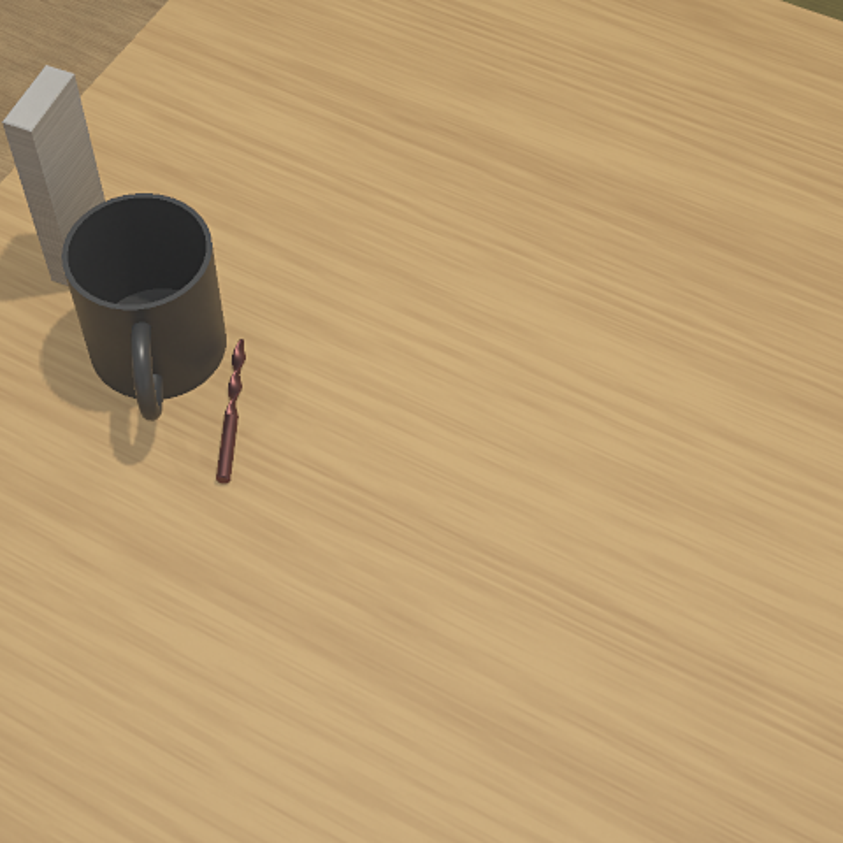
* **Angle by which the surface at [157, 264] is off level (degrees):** 90
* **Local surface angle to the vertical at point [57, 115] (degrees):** 1
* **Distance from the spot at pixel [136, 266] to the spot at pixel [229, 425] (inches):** 4.4
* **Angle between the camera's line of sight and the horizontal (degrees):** 57
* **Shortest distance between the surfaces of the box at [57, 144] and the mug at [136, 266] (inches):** 0.9
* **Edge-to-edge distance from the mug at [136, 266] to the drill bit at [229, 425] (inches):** 0.2
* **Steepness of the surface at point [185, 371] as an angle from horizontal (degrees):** 90
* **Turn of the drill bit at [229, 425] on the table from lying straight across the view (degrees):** 88
